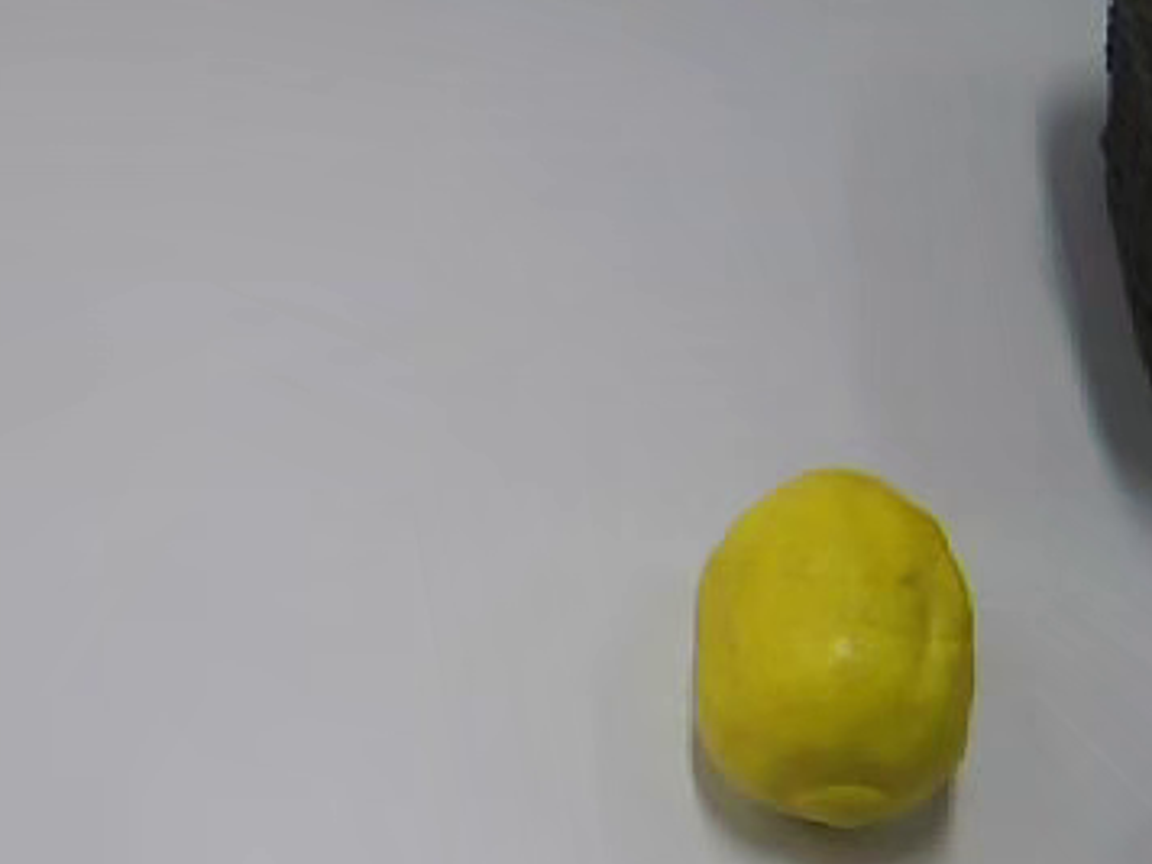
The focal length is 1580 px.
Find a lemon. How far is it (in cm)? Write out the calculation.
Pixel: (836, 652)
Edge pixels: (834, 470), (834, 826)
Size in pixels = 826 - 470 = 356 px
True size ≈ 8.2 cm
Depth = focal length · true size / size in pixels = 1580 · 8.2 / 356 = 36.4 cm
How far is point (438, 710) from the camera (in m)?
0.407
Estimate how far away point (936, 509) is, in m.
0.437
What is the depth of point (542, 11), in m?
0.570
